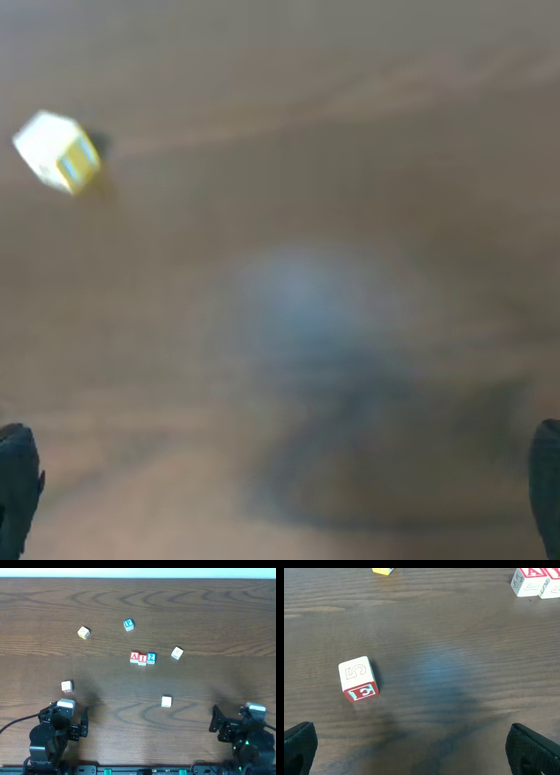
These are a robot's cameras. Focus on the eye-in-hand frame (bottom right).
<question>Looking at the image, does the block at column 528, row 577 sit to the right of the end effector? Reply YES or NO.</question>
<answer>YES</answer>
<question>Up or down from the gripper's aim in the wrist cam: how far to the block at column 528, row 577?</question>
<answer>5.2 cm up</answer>
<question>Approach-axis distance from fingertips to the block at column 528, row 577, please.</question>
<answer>Approximately 21.4 cm</answer>
